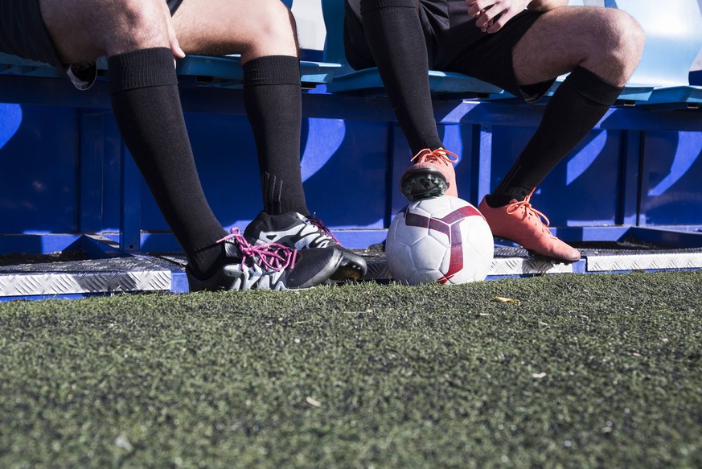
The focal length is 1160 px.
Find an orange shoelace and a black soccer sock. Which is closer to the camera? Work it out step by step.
Orange shoelace: pixel (436, 156), depth ≈ 244.9 cm
Black soccer sock: pixel (164, 150), depth ≈ 211.0 cm
Compare the depths: 211.0 < 244.9
Closer: black soccer sock
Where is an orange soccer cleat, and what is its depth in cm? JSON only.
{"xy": [527, 229], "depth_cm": 258.7}
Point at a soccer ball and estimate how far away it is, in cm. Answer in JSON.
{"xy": [439, 243], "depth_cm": 236.8}
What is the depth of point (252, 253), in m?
2.241
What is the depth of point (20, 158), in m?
2.904
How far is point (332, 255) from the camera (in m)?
2.263
